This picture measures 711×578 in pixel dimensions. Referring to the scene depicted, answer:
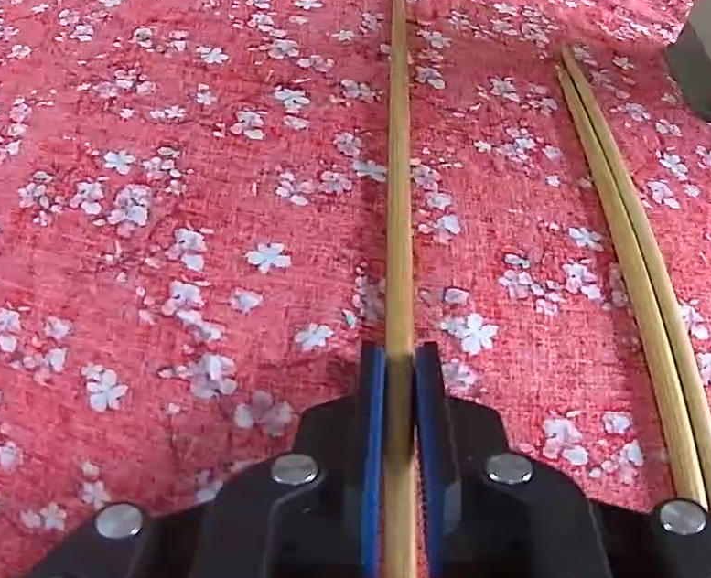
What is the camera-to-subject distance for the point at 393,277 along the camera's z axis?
0.146 m

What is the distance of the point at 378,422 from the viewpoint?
0.322 feet

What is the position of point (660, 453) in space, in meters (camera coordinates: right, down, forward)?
(0.078, 0.045, 0.128)

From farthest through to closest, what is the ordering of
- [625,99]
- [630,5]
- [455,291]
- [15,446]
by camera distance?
[630,5]
[625,99]
[455,291]
[15,446]

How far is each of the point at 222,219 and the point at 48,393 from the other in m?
0.069

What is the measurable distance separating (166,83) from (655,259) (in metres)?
0.177

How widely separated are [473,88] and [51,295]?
16.2 cm

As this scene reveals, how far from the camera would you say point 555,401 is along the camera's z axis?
13.5 centimetres

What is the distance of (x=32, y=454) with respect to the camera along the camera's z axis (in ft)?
0.377

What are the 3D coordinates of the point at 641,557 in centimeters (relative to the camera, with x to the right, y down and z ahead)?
(3.9, 4.0, 6.6)

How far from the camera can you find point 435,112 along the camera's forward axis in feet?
0.622

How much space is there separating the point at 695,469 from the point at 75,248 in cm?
17.8

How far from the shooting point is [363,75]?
19.8 centimetres

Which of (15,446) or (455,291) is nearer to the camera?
(15,446)

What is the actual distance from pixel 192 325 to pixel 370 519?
0.256ft

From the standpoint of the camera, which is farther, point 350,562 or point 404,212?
point 404,212

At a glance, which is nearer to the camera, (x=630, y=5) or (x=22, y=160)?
(x=22, y=160)

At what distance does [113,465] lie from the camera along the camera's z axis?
0.117m

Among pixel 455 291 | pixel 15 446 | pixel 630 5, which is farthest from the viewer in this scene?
pixel 630 5

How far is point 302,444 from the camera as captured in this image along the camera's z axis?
0.301 ft

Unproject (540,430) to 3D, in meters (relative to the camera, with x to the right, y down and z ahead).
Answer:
(0.045, 0.036, 0.131)

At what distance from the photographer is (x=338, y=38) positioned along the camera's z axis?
8.25 inches

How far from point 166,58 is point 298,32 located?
0.055 metres
